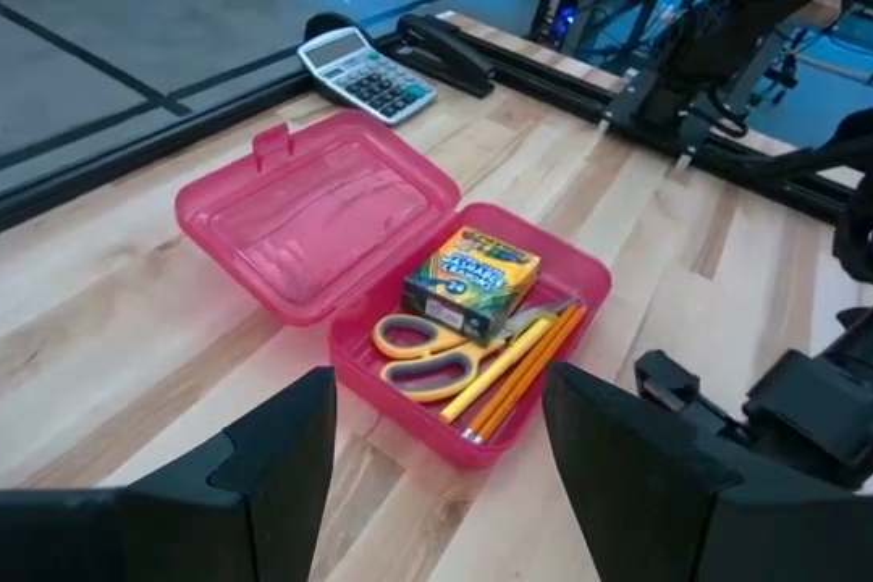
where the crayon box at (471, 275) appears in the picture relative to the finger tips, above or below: Above
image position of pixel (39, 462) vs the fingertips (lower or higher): Lower
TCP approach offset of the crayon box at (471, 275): 28 centimeters
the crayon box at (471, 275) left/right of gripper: Right
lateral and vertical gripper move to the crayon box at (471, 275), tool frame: Right: 5 centimeters, down: 6 centimeters
